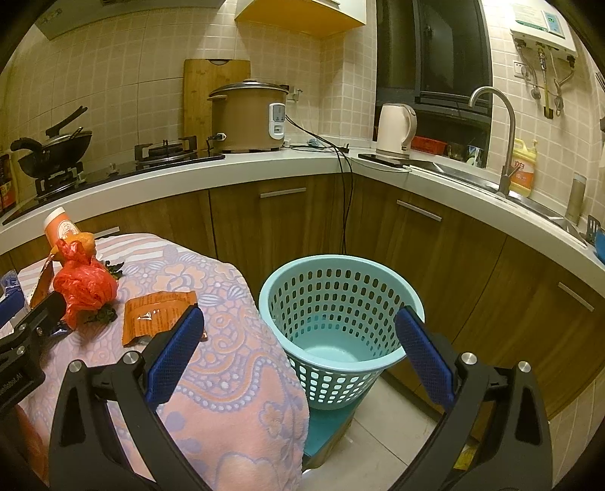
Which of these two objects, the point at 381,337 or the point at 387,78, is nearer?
the point at 381,337

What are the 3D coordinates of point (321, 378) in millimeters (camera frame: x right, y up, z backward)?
(27, -178, -277)

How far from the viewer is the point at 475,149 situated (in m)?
0.768

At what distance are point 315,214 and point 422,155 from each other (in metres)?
0.664

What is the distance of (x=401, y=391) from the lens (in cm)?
78.2

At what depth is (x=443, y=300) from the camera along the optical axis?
0.540m

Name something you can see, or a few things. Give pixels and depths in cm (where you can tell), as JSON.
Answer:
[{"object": "white countertop", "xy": [265, 164], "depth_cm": 53.6}, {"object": "yellow detergent bottle", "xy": [524, 174]}, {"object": "brown rice cooker", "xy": [248, 115], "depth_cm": 60.9}, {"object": "chrome tap", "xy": [511, 138]}, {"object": "white electric kettle", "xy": [395, 130], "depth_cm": 83.2}]

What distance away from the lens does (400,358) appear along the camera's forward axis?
0.829ft

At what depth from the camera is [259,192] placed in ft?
1.880

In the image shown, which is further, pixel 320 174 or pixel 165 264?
pixel 320 174

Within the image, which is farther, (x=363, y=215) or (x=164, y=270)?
(x=363, y=215)

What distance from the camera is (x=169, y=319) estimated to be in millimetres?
216

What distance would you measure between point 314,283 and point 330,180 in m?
0.353

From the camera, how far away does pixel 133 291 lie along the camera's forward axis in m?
0.254

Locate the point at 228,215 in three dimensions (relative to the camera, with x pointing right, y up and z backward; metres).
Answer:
(-0.180, 0.075, -0.552)

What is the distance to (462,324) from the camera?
0.496m

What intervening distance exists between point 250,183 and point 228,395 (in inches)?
18.82

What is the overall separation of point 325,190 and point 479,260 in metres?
0.482
